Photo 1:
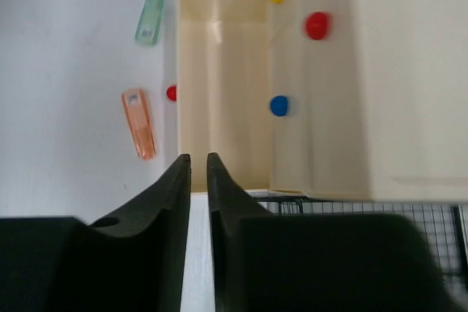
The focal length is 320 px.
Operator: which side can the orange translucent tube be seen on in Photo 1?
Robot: left
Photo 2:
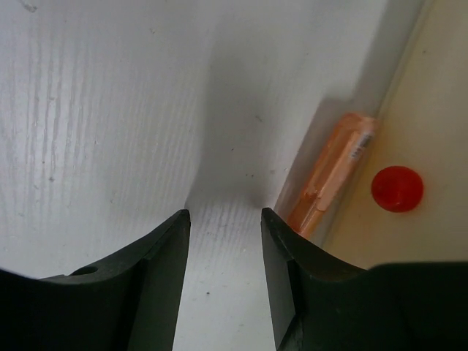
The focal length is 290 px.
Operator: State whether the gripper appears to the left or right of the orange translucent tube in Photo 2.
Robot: left
